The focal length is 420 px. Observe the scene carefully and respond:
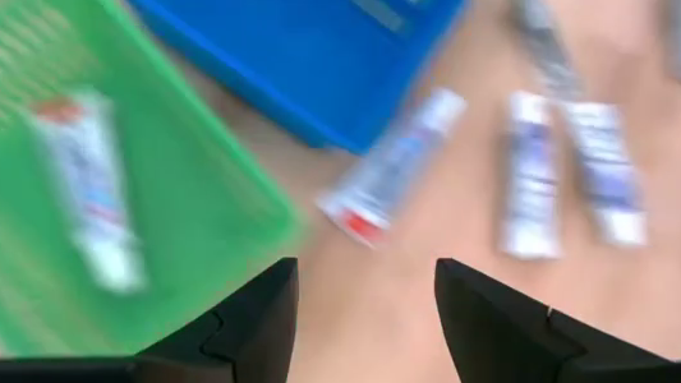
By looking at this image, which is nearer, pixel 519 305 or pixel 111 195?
pixel 519 305

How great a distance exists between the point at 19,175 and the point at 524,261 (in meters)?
0.289

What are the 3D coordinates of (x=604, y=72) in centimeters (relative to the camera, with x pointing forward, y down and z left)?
(30.7, -8.7, -19.3)

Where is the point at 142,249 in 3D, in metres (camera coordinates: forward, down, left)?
(0.210, 0.030, 0.103)

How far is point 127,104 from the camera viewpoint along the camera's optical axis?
221mm

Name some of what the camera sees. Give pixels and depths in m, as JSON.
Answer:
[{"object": "white tube", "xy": [87, 184], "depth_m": 0.195}]

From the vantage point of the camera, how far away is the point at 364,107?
0.821 feet

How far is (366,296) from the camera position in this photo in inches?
9.27

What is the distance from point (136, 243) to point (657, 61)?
1.261 ft

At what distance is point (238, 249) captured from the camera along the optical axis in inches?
8.68

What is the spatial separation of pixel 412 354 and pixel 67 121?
221 millimetres

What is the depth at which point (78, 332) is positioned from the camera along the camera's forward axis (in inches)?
7.61

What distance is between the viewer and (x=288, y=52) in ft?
0.819

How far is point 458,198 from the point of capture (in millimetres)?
261

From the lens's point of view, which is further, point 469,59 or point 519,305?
point 469,59

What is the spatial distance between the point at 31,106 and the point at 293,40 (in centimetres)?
14.4

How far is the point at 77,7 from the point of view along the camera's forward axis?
0.184m

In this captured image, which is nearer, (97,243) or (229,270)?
(97,243)
